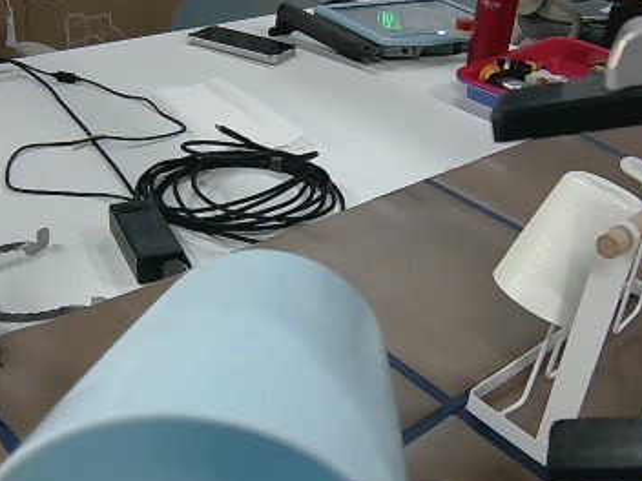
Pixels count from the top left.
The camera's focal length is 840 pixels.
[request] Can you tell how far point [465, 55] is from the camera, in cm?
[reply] Somewhere near 139.9 centimeters.
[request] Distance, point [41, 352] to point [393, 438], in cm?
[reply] Estimated: 46.6 centimeters.
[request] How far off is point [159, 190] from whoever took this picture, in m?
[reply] It's about 0.910 meters away.
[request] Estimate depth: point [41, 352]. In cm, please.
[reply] Around 57.7 centimeters.
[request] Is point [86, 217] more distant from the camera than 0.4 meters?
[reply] Yes
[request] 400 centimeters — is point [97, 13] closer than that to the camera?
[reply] Yes
